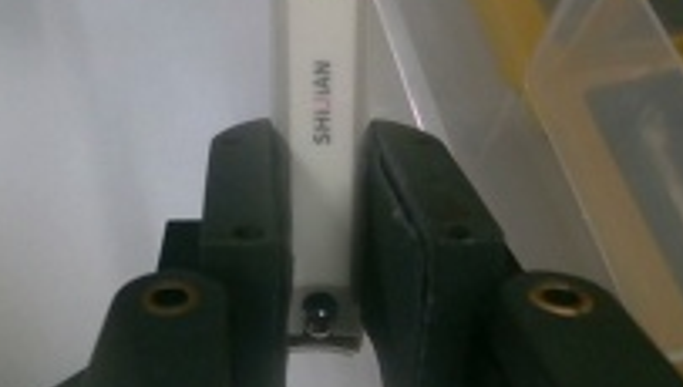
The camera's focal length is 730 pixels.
Tell me how far it is between the white nail clipper located at (317, 28) and the surface at (597, 48). In inches, please. Answer: Around 6.5 inches, point to point.
Tell me how far it is between the surface at (674, 85) and the surface at (193, 42). In inches, please. Answer: Around 7.2 inches, point to point.
Tell me how far it is between the surface at (590, 361) and the surface at (18, 220). In inches, please. Answer: Around 9.4 inches, point to point.
Tell me how far it is between the surface at (193, 55) and the surface at (109, 260). In inches, please. Answer: Around 3.7 inches, point to point.
Range to the white nail clipper located at (317, 28) in inches? Answer: It's 3.4 inches away.
Can you tell how far the surface at (674, 85) is from the camera in inches? Answer: Maybe 8.0 inches.
Work out how far the surface at (193, 55) is from the camera's viewpoint. In inches, please. Answer: 11.7 inches from the camera.
